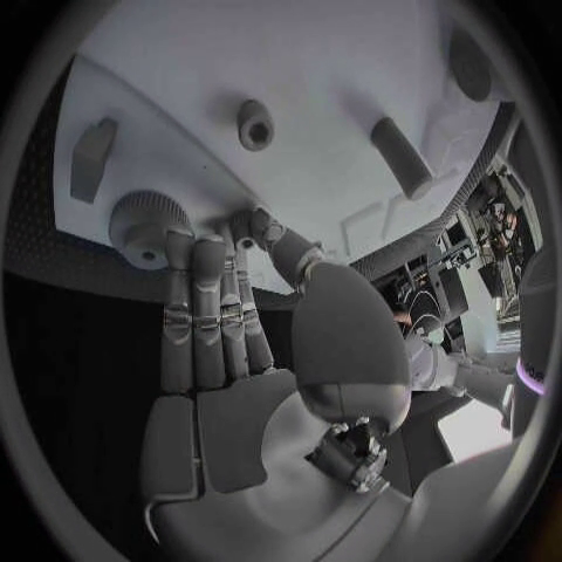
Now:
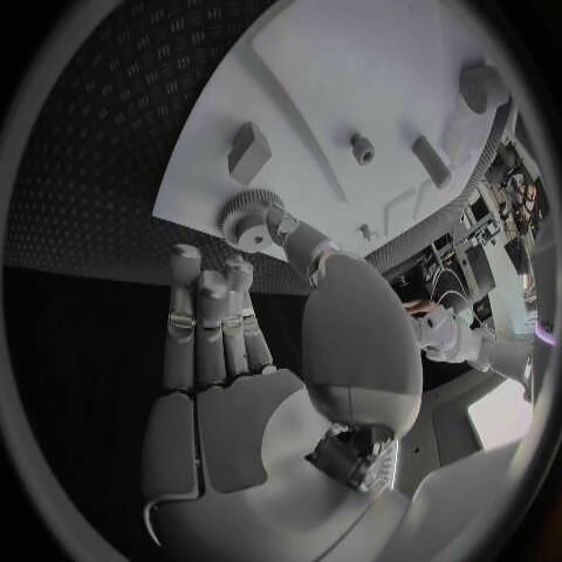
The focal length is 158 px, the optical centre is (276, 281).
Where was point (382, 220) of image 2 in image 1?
[341, 239]
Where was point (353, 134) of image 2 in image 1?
[242, 103]
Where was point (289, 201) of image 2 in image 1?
[191, 213]
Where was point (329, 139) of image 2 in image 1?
[201, 117]
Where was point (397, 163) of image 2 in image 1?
[350, 160]
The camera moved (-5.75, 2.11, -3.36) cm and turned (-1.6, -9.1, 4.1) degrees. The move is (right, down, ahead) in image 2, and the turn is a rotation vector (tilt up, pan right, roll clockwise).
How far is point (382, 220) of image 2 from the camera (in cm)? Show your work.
In image 1: (341, 239)
Lens distortion: too large to triangulate
Estimated depth ≈ 21.3 cm
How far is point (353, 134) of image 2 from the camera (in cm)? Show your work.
In image 1: (242, 103)
Lens distortion: too large to triangulate
Estimated depth ≈ 7.7 cm
